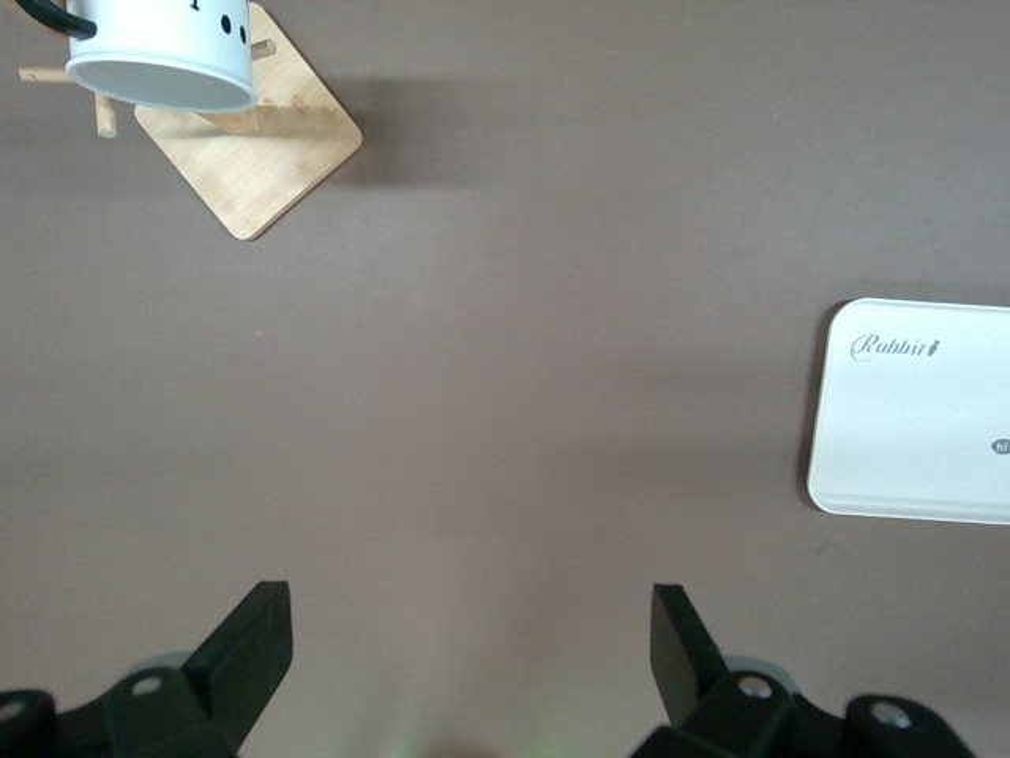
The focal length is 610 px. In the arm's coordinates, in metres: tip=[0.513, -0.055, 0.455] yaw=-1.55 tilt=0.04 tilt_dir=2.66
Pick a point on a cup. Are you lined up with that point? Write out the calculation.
Cup: pixel (158, 57)
Where the gripper would land: (508, 392)
Offset right in the picture ≈ -0.164 m
Offset up in the picture ≈ 0.212 m
Picture right, in the arm's axes = (cos(yaw), sin(yaw)) = (cos(-1.55), sin(-1.55)) = (0.021, -1.000)
Picture up, in the arm's axes = (-sin(yaw), cos(yaw)) = (1.000, 0.021)
Move = offset right * picture right + offset up * picture up = -0.164 * (0.021, -1.000) + 0.212 * (1.000, 0.021) = (0.209, 0.168) m
New position = tip + move = (0.513, -0.055) + (0.209, 0.168) = (0.722, 0.113) m
Distance to move = sqrt(0.209^2 + 0.168^2) = 0.268 m
Lined up (within 0.02 m)? 0.268 >= 0.02, so no
